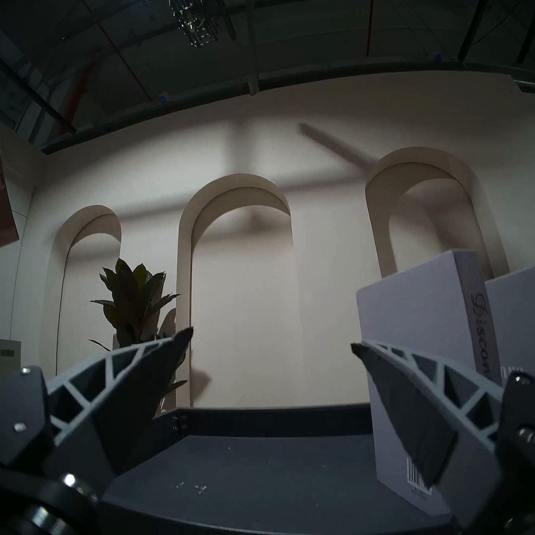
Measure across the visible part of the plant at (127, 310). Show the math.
True size ≈ 42.6 cm
Edges: (116, 336), (146, 269)
Apparent size = √((146 - 116)² + (336 - 269)²) = 73 px
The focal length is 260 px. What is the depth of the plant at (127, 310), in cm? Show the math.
Depth = focal length · true size / apparent size = 260 · 42.6 / 73 = 151.7 cm
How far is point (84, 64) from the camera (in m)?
2.992
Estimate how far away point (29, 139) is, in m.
2.980
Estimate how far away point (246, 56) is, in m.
3.268
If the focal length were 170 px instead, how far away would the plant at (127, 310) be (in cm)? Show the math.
Depth = focal length · true size / apparent size = 170 · 42.6 / 73 = 99.2 cm
